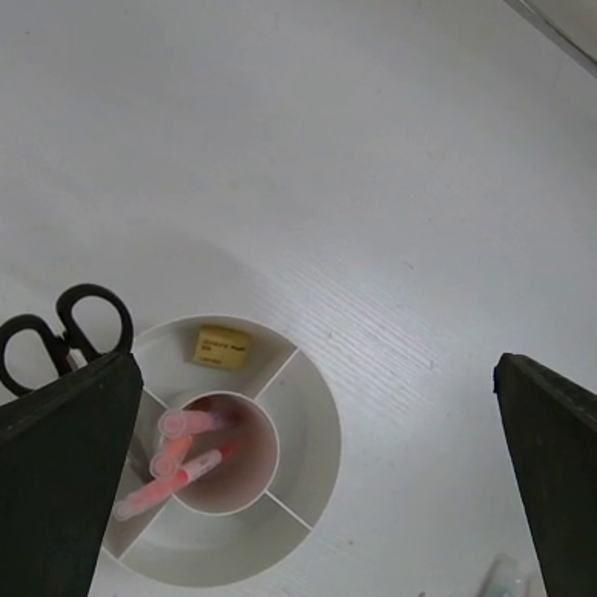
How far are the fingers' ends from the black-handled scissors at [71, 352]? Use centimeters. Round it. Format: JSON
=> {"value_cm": 19}
